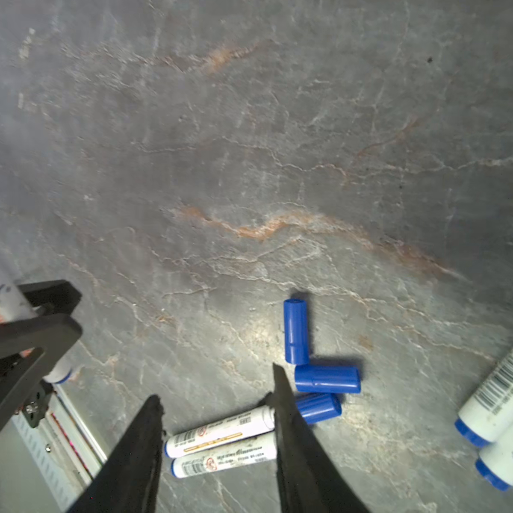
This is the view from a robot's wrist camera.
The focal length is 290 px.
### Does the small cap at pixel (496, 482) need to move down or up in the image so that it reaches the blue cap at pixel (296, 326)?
up

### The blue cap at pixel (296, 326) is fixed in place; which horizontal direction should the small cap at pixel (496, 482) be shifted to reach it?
left

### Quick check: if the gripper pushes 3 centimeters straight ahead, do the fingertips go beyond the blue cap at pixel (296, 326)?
no

